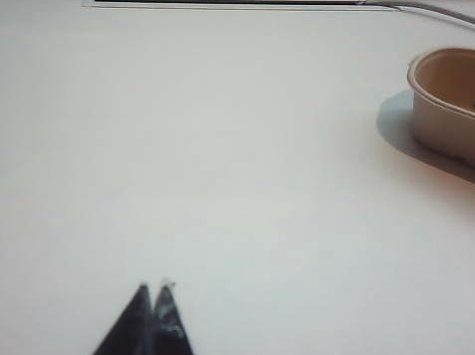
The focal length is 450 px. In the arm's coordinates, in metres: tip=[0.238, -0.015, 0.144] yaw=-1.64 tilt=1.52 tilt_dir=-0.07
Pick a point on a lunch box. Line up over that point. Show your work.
Lunch box: pixel (450, 118)
Spot straight below the gripper: below the image
Gap right in the image: about 0.180 m
Gap up in the image: about 0.206 m
Image right, in the arm's axes = (cos(yaw), sin(yaw)) = (cos(-1.64), sin(-1.64)) = (-0.069, -0.998)
Image up, in the arm's axes = (-sin(yaw), cos(yaw)) = (0.998, -0.069)
Move = gap right * image right + gap up * image up = 0.180 * (-0.069, -0.998) + 0.206 * (0.998, -0.069) = (0.193, -0.194) m
New position = tip + move = (0.238, -0.015) + (0.193, -0.194) = (0.431, -0.209) m
Distance to move = sqrt(0.193^2 + (-0.194)^2) = 0.274 m
Lined up before the move (within 0.02 m)? 0.274 >= 0.02, so no
